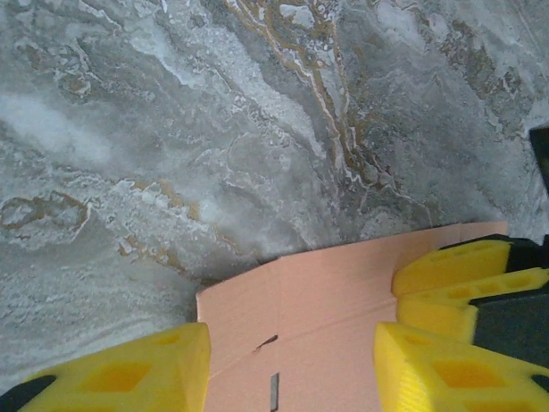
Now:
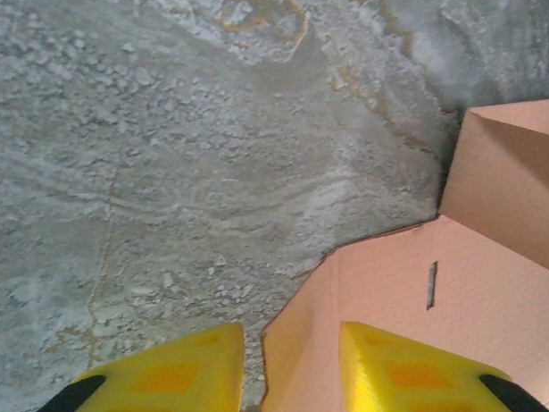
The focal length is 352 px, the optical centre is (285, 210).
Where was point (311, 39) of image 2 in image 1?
[95, 222]
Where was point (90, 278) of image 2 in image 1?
out of view
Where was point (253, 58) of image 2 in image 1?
[36, 244]
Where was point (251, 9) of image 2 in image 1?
[31, 209]
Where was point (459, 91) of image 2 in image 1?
[253, 236]
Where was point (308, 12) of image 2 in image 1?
[90, 203]
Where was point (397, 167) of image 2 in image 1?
[196, 303]
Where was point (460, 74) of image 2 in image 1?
[252, 223]
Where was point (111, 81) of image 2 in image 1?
out of view
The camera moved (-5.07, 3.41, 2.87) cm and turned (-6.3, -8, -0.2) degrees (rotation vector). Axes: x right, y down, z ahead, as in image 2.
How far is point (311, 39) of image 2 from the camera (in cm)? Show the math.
Same point in image 1: (95, 222)
Lens distortion: small
Corrected for the turn = (95, 222) rotated by (6.3, 8, 0.2) degrees = (154, 183)
Disparity in x = 154 - 311 = -157 px
Pixels from centre = 154 - 285 = -131 px
Depth = (focal length · move right - pixels from centre · move ahead) / disparity = (352 · (-5.07) - (-131) · 2.87) / (-157) = (-1784.64 - (-375.97)) / (-157) = -1408.67 / (-157) = 9.0 cm
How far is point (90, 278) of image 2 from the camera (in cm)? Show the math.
Same point in image 1: out of view, so can't triangulate
Depth by eye ≈ 8.0 cm
